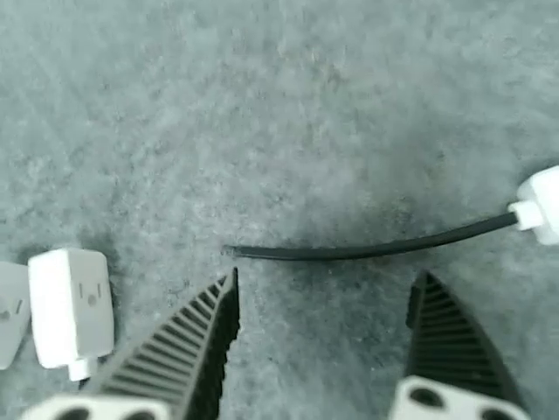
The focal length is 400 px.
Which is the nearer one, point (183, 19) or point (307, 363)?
point (307, 363)

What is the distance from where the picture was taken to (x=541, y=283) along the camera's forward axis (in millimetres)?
152

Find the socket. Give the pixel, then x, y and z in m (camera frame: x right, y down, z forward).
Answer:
[541, 206], at (0.099, 0.000, 0.146)

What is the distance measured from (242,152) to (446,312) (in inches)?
4.52

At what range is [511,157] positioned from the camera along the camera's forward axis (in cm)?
16.5

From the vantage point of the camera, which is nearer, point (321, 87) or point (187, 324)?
point (187, 324)

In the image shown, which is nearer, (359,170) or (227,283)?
(227,283)

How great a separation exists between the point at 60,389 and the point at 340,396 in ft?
0.384

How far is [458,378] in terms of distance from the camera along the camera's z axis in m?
0.079

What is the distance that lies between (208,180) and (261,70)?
6.1 centimetres

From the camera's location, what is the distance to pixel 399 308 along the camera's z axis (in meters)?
0.155

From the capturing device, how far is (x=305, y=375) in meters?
0.155

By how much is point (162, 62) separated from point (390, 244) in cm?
14.6

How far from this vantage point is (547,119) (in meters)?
0.167

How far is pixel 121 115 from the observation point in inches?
7.98

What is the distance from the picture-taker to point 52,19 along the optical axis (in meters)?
0.229

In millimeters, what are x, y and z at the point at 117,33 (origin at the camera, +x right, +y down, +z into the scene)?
(-84, -94, 218)

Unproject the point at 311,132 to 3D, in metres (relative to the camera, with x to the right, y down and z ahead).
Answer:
(0.019, -0.034, 0.182)
